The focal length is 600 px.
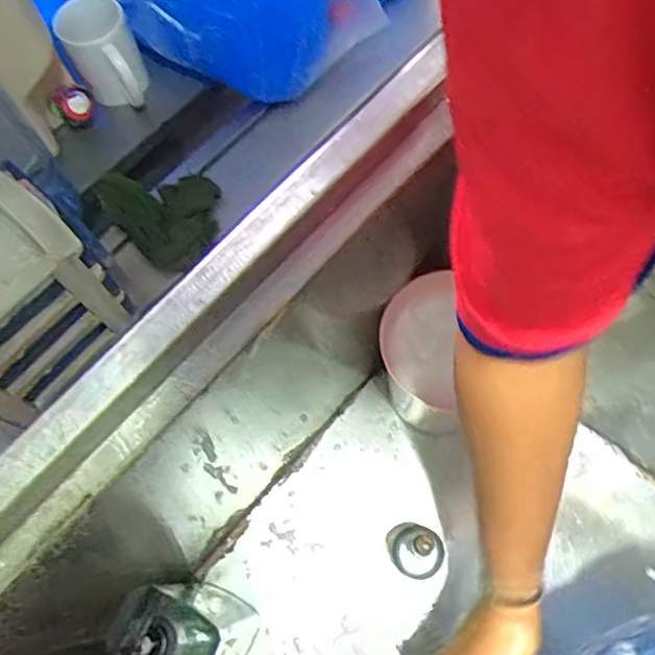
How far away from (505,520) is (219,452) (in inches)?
16.06

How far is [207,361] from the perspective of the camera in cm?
37.8

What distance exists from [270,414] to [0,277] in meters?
0.370

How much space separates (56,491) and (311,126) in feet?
1.926

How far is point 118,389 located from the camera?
1.129 ft

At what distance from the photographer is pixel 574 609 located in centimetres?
66.5

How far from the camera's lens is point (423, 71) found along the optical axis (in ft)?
1.383

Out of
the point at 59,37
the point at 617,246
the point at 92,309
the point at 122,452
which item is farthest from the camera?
the point at 59,37

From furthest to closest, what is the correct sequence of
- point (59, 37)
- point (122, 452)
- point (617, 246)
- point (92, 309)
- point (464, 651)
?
point (59, 37) → point (92, 309) → point (464, 651) → point (122, 452) → point (617, 246)

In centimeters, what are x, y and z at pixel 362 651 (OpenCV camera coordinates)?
(3.9, 36.3, 66.8)

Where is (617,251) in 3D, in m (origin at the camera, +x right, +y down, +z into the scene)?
(0.127, -0.033, 0.261)

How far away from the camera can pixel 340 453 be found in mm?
751

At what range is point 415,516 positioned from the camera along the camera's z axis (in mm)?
729

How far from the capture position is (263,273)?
392 mm

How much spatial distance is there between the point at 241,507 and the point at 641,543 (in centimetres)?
48.2

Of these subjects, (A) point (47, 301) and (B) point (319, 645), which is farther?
(B) point (319, 645)

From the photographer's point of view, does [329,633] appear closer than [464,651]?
No

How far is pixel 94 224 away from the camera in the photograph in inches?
26.54

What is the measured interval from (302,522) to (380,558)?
0.102 metres

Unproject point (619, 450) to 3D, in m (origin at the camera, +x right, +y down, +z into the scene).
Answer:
(0.360, 0.151, 0.736)

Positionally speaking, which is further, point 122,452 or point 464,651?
point 464,651

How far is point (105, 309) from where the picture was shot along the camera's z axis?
57.3 cm

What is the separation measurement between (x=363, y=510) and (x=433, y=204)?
0.406 metres
